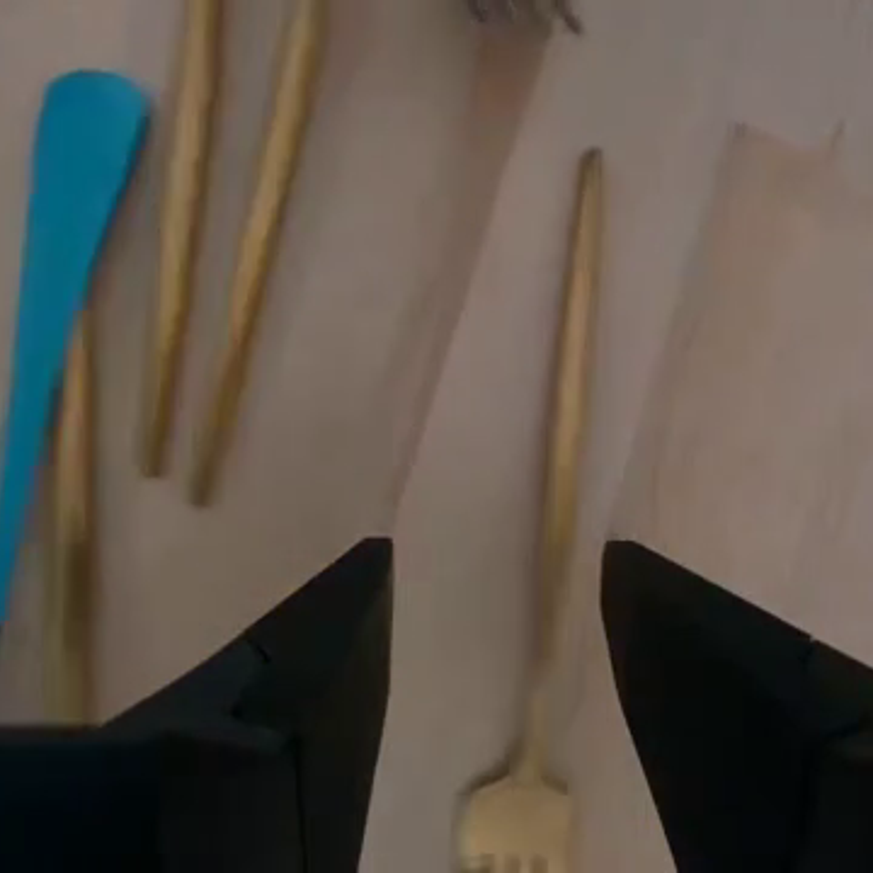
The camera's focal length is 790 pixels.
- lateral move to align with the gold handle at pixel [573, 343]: right by 19 mm
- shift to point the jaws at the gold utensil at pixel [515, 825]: right by 6 mm / down by 79 mm
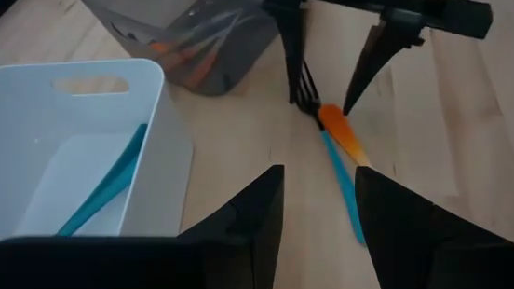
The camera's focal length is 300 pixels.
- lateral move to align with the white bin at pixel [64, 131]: left by 212 mm
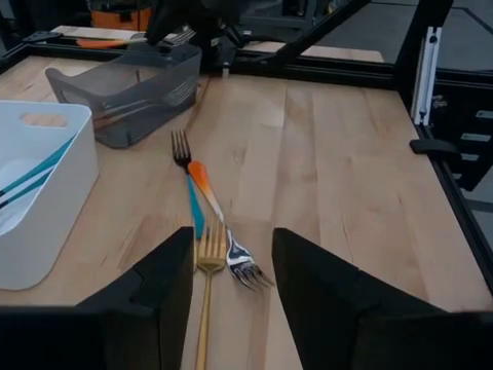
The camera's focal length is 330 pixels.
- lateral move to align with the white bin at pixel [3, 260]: left by 170 mm
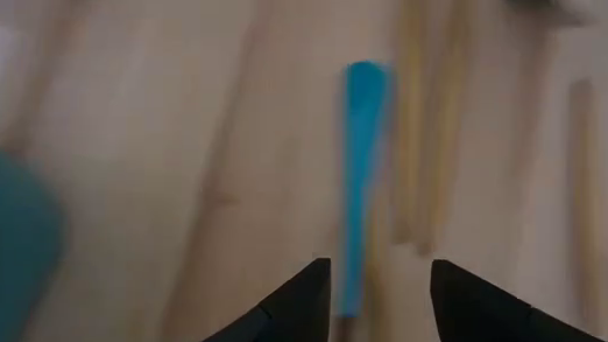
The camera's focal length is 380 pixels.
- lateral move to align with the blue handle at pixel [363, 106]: left by 5 mm
